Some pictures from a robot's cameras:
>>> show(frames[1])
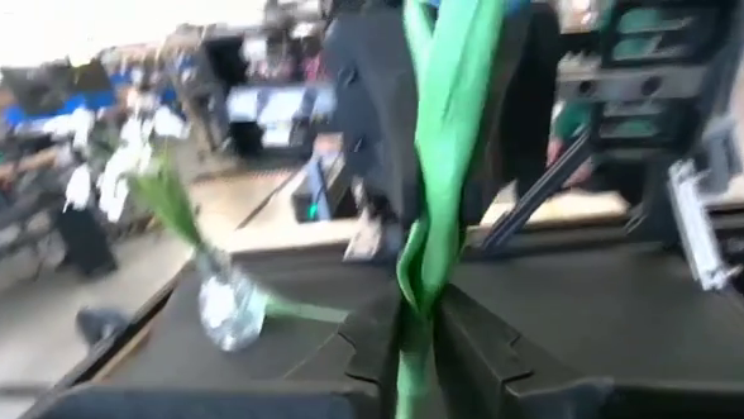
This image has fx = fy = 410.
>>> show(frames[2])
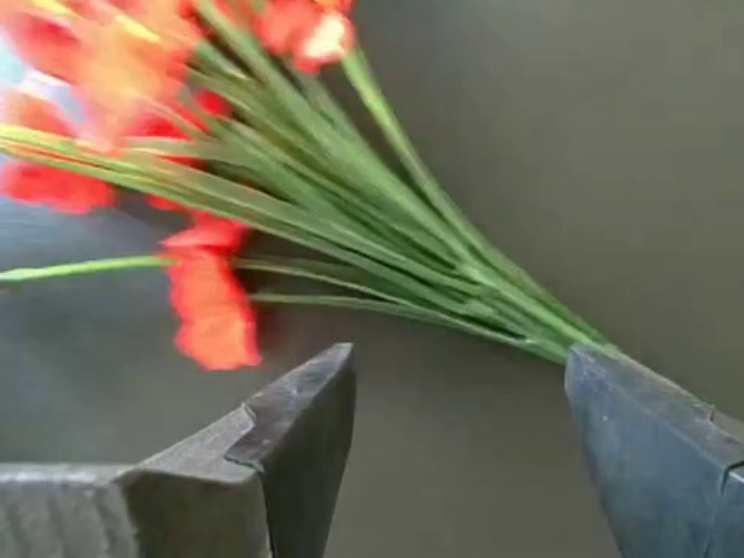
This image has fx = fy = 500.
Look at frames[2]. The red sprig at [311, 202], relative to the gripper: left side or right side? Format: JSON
{"value": "left"}

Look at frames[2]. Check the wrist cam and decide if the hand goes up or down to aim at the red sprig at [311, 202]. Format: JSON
{"value": "up"}

